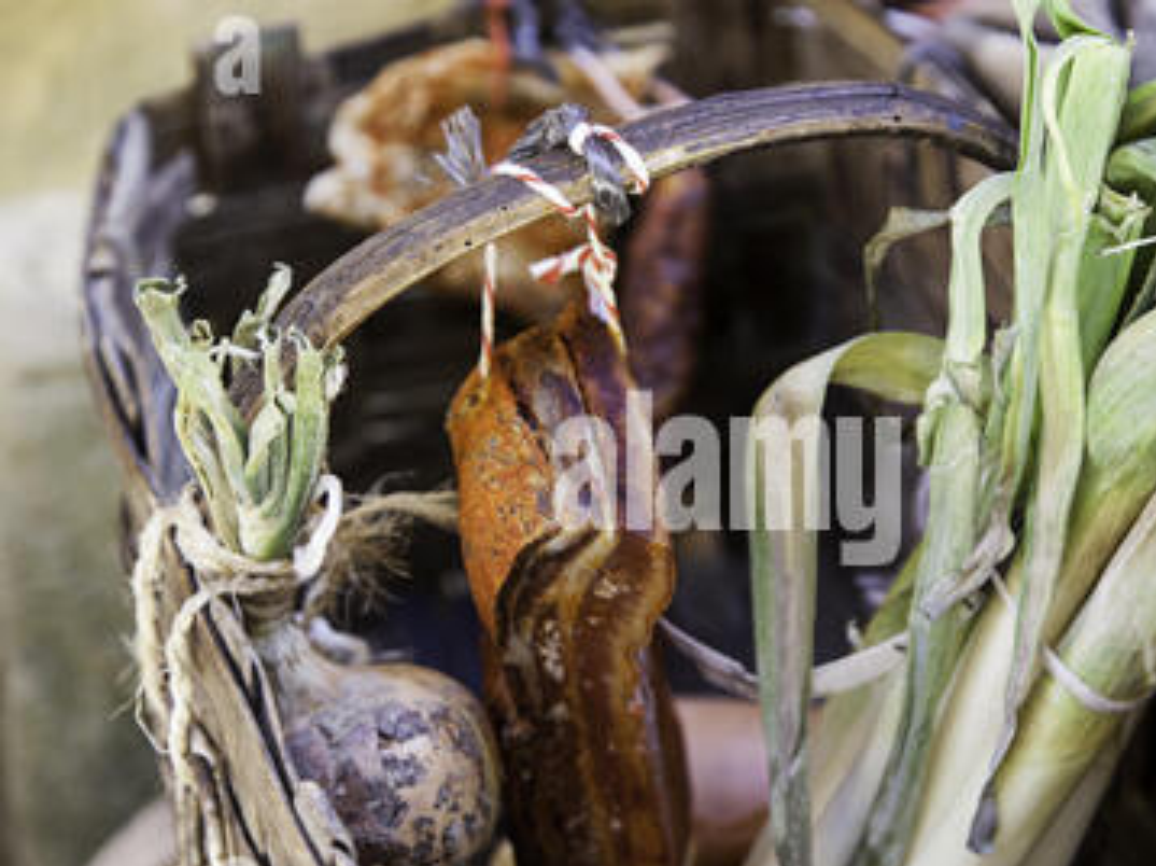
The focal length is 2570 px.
> How far is the green leaf at <1054, 315> to point <608, 163> (centimetres)?
Roughly 12.8cm
> What is the true 3D distance from point <1070, 505> to point <569, 521> (centimetres)?
Roughly 14.1cm
> Say the depth of the green leaf at <1054, 315>. In centimetres, please.
Roughly 70.0cm
> Please report the distance between the lens and point <608, 163>. In centimetres, please.
Roughly 69.1cm
> From this vantage point, how far off is point <569, 521> (centimetres)?
Roughly 71.2cm
> Point <534, 812> — depth (centimetres)?
Roughly 78.1cm
